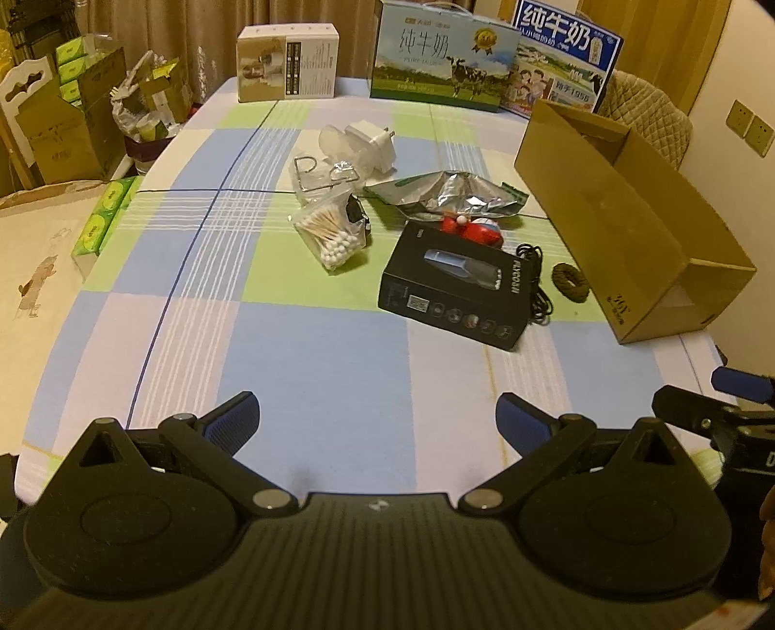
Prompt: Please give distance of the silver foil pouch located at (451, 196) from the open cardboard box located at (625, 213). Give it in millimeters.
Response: Just about 198 millimeters.

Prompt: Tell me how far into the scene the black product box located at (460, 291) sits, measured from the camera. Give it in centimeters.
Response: Around 28.4 centimeters.

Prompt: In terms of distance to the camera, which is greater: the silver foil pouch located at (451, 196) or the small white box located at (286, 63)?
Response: That would be the small white box.

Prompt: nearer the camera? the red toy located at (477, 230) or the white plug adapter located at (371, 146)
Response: It looks like the red toy is nearer.

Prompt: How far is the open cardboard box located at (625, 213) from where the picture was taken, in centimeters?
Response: Estimated at 30.0 centimeters.

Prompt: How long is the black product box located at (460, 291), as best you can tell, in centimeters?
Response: Approximately 12.3 centimeters.

